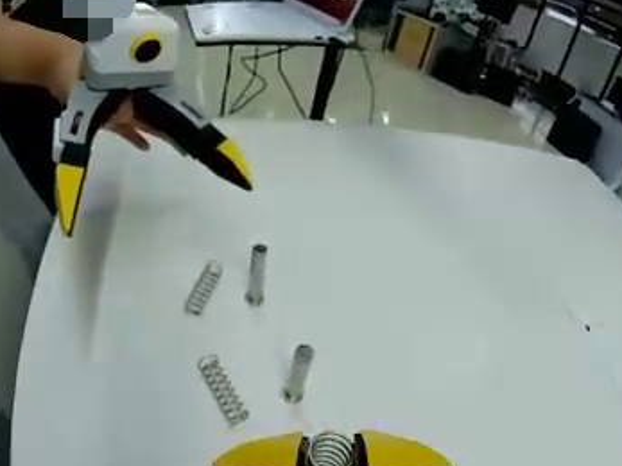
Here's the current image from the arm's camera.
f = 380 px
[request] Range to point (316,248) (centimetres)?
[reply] Approximately 39.1cm
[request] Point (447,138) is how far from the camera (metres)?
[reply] Approximately 0.743m
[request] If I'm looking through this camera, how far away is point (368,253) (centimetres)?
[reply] Approximately 39.8cm
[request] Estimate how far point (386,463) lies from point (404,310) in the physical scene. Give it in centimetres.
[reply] Approximately 27.1cm
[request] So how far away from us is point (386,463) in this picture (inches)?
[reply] Approximately 3.2in
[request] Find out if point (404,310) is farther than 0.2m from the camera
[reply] Yes
